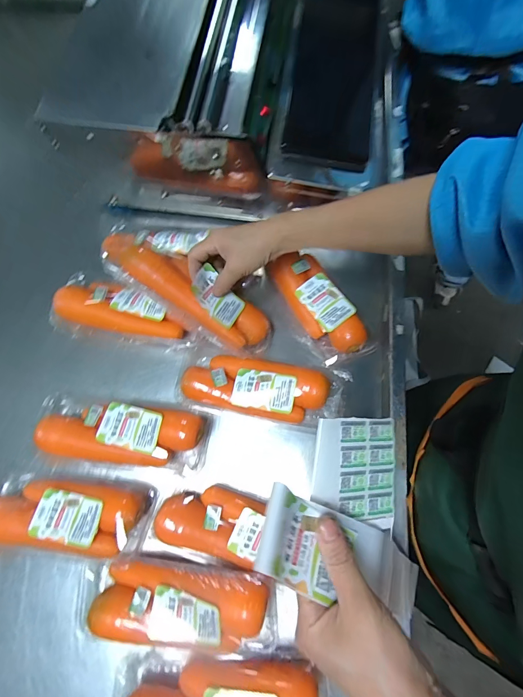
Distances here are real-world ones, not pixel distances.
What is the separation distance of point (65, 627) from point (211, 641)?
194 millimetres

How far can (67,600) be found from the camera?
1.425ft

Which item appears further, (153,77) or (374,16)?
(374,16)

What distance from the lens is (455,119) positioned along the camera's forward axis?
59.1 cm

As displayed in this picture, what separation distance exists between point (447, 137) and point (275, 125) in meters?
0.338

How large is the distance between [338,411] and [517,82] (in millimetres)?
615

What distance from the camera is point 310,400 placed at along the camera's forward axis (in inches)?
17.71

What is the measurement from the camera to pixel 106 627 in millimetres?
381

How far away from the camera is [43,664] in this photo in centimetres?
41.4

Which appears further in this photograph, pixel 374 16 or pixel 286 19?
pixel 374 16

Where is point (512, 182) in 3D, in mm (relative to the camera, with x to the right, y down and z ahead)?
(170, -113, 228)

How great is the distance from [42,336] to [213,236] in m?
0.362

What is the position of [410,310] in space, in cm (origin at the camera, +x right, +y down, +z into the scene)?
(58.1, -15.0, 132.1)

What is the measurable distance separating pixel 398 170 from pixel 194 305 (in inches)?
15.97

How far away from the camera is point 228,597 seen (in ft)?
1.239

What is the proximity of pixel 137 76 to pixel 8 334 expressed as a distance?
44.0cm

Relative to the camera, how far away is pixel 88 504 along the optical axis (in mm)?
413

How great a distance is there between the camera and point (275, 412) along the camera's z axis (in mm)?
451

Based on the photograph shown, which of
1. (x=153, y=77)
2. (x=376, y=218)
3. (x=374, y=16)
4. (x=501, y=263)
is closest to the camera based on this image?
(x=501, y=263)

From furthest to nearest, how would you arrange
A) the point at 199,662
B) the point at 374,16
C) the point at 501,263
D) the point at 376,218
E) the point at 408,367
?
the point at 408,367 → the point at 374,16 → the point at 199,662 → the point at 376,218 → the point at 501,263

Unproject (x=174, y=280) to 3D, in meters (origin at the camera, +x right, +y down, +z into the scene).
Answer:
(-0.108, -0.085, 0.428)

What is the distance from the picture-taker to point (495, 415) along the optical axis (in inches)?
14.44

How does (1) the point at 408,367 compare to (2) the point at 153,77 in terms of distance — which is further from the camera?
(1) the point at 408,367
